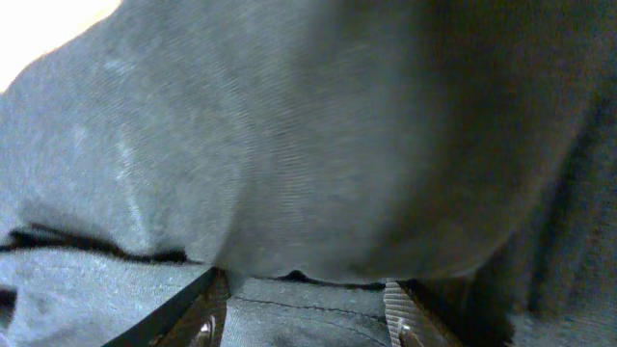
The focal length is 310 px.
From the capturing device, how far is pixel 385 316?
0.10m

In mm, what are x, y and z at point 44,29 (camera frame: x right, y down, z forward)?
(-89, -49, 105)

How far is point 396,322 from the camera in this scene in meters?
0.09

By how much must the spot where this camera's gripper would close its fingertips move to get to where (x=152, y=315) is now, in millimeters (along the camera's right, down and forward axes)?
(-31, -5, -31)

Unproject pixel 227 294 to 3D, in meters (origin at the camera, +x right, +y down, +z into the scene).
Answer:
(-0.025, 0.039, 0.099)

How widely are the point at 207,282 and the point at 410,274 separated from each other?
0.182 feet

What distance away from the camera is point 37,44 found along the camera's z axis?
4.30 inches

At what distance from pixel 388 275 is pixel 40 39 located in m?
0.14

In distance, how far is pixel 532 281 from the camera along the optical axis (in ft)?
0.26

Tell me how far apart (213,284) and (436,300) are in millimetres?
57

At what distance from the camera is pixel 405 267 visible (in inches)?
3.43

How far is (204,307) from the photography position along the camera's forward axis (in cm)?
7.8

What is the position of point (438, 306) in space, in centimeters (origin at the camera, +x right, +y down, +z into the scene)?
(2.9, 3.0, 6.8)

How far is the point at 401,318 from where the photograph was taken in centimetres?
8.2

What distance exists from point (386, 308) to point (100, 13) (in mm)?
126

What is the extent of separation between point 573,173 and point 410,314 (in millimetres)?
50

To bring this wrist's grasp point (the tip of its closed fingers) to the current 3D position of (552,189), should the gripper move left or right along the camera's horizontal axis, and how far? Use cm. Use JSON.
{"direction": "right", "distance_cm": 5.9}

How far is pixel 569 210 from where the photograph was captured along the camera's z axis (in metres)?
0.07

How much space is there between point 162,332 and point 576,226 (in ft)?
0.31

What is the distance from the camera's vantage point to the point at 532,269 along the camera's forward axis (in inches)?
3.14
